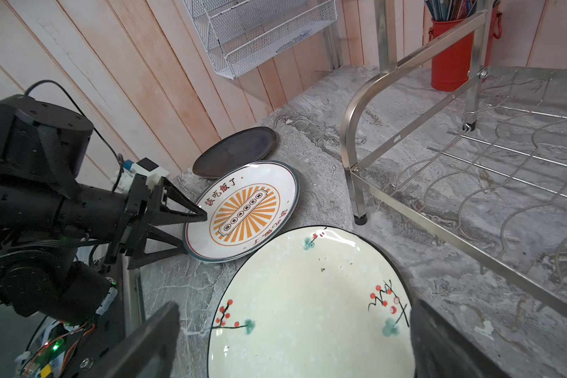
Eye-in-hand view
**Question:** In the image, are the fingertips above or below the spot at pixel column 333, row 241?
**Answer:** below

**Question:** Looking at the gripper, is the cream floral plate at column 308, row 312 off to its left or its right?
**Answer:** right

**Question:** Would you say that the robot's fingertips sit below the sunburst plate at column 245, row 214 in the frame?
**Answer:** yes

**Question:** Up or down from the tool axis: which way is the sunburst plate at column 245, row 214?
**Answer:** down

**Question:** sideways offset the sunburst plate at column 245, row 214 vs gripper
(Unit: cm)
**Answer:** 8 centimeters to the left

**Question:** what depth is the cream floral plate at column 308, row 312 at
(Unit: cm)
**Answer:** 24 centimeters

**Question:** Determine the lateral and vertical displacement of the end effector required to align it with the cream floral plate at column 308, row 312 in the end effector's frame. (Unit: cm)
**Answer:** 2 centimeters to the right, 13 centimeters down

